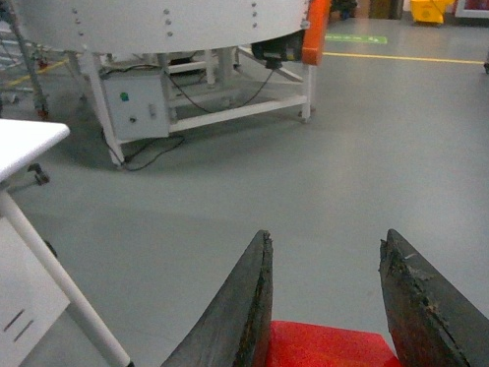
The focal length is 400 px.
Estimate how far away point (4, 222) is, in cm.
78.5
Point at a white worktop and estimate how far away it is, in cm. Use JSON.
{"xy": [2, 151], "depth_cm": 66.4}
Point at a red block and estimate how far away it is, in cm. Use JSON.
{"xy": [327, 365], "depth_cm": 7.9}
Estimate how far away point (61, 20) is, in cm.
163.8
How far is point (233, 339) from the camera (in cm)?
6.7
